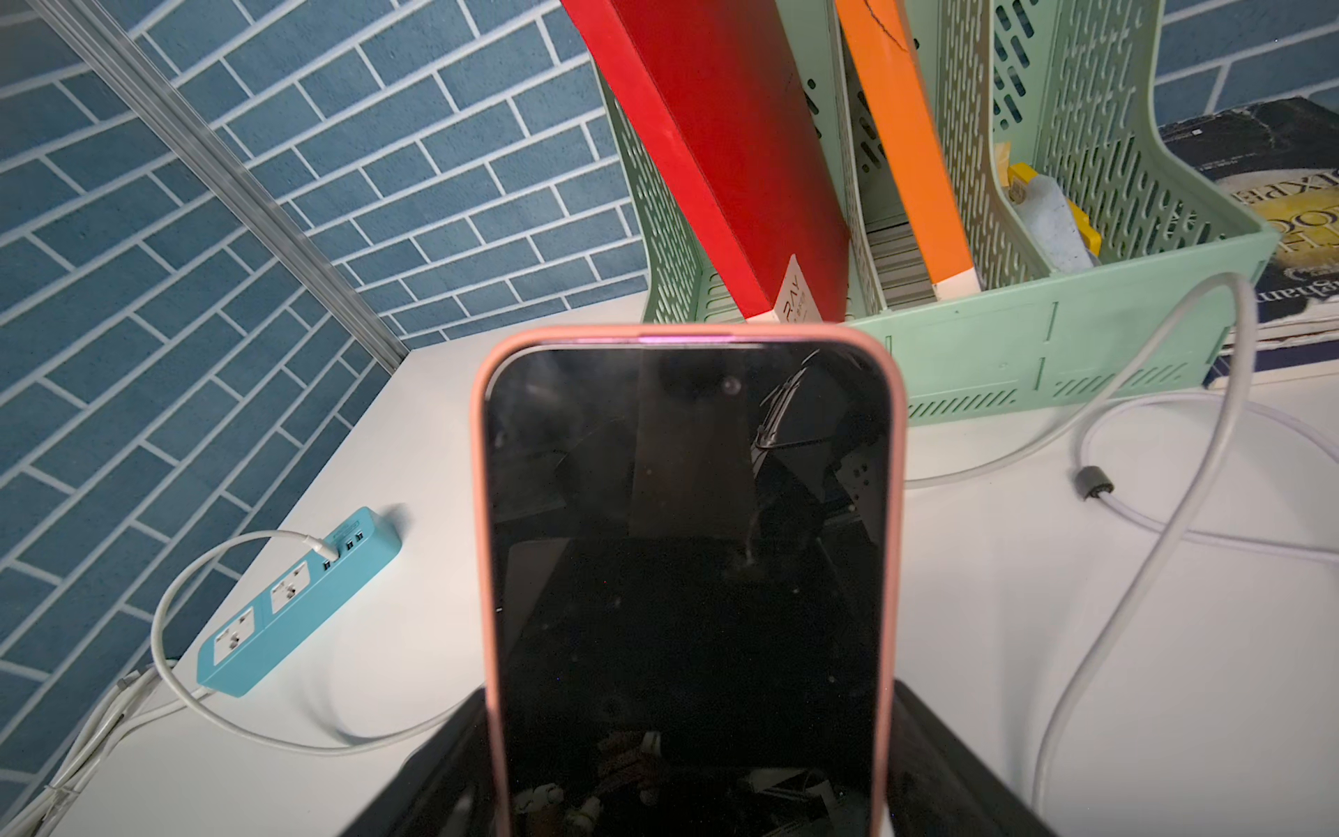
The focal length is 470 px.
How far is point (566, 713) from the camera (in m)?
0.079
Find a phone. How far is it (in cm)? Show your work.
Location: (690, 457)
Opposite edges: (480, 581), (897, 581)
Size in pixels = 897 - 480 = 417 px
Actual size ≈ 6.9 cm
Distance from the camera = focal length * actual size / size in pixels = 470 * 6.9 / 417 = 7.8 cm
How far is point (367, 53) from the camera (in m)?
0.456
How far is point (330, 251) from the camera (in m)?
0.629
